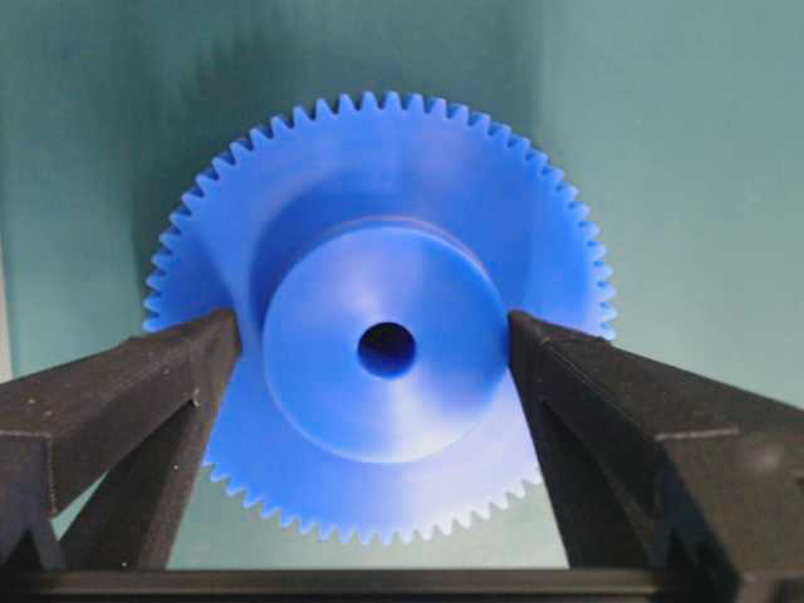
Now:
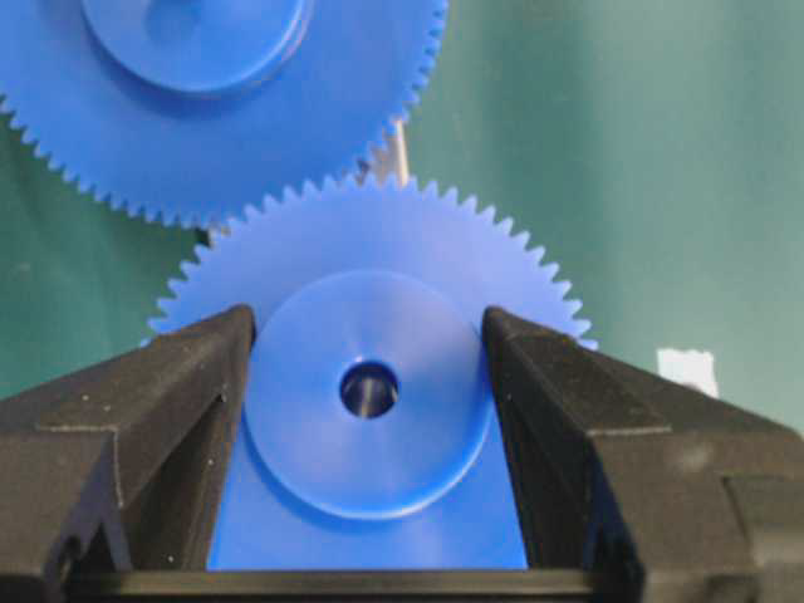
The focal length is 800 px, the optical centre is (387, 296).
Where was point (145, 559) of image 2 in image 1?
on the gripper
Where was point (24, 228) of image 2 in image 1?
out of view
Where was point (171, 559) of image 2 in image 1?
on the gripper
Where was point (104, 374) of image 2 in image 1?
on the gripper
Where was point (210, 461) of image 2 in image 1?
moved
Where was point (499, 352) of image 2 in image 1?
on the gripper
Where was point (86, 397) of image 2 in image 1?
on the gripper
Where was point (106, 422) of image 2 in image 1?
on the gripper
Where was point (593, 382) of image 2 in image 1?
on the gripper
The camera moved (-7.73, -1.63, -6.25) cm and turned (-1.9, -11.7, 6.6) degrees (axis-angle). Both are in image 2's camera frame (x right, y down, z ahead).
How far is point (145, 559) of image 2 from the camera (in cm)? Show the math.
Match in image 1: it moves with the camera, so can't triangulate
Depth by eye ≈ 10.9 cm
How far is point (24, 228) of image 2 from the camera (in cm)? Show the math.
Match in image 1: out of view, so can't triangulate
Depth by eye ≈ 23.2 cm
